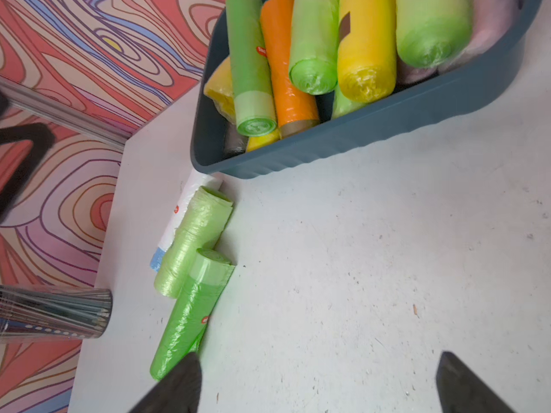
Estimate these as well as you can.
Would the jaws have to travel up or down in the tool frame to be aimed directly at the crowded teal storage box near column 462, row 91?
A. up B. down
A

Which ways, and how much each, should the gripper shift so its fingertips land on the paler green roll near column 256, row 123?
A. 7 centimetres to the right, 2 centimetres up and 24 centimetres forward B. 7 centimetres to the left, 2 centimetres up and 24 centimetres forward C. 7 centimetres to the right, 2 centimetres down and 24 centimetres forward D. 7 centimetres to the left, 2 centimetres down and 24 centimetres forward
B

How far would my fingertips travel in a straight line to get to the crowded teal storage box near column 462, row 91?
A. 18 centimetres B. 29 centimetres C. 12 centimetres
A

